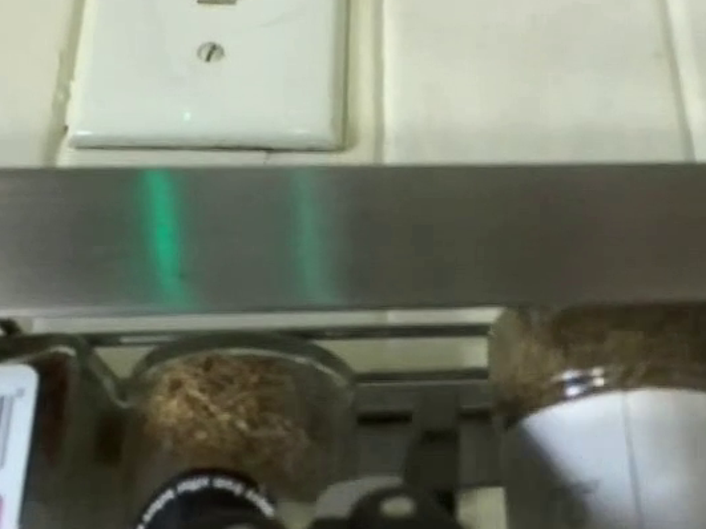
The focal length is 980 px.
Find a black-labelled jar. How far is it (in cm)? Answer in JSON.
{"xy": [238, 392], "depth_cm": 16.8}
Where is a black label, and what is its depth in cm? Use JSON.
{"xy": [192, 492], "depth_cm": 15.8}
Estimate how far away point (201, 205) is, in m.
0.14
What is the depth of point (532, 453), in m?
0.15
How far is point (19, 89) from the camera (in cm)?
25.6
